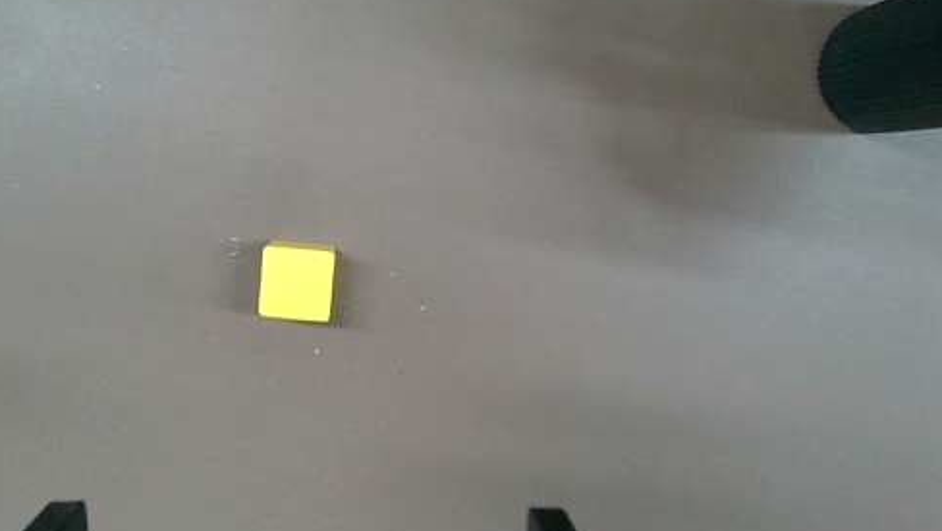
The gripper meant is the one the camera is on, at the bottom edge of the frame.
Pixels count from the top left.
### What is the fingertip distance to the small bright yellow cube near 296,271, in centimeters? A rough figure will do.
It measures 36 centimeters.

